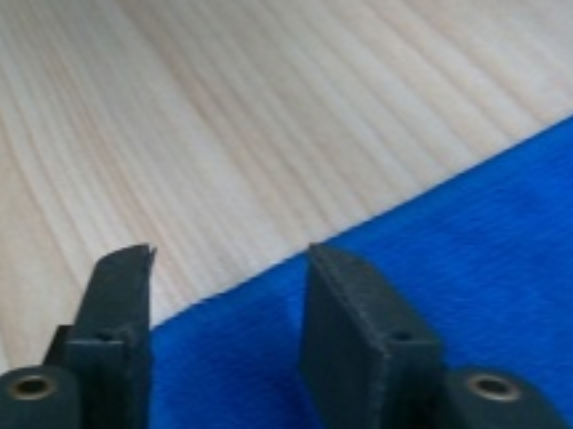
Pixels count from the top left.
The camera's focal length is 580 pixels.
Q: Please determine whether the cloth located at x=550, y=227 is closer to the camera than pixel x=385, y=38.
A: yep
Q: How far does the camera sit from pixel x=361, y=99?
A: 165 millimeters
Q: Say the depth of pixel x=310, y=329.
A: 96 millimeters
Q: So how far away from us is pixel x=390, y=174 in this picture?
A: 152 millimeters
